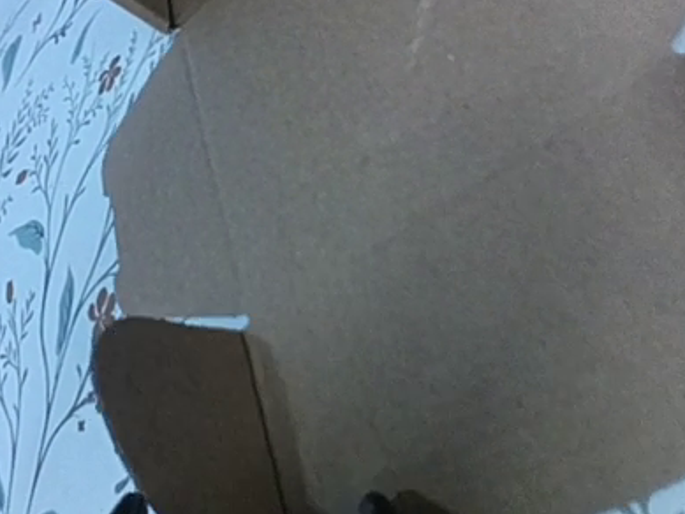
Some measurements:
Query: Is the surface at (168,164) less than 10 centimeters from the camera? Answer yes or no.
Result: no
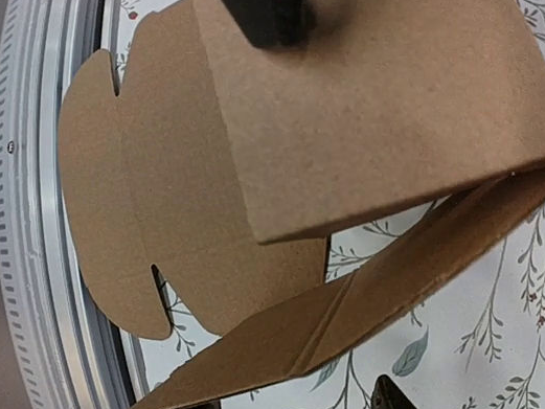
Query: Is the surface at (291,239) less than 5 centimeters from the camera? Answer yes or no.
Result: no
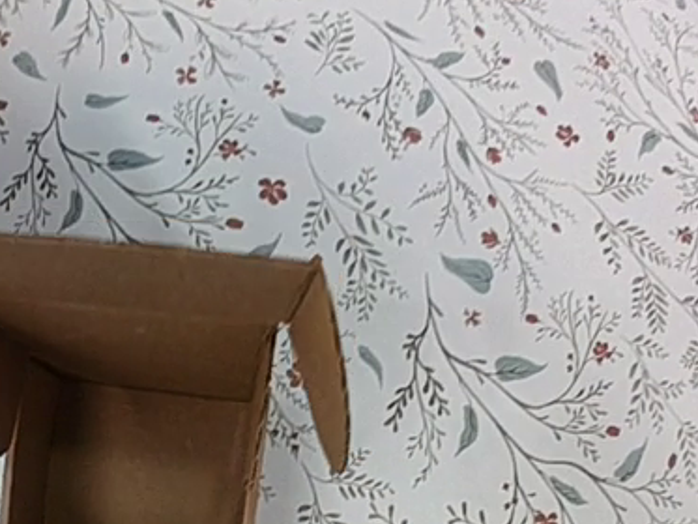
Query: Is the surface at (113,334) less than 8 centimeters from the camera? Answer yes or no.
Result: no
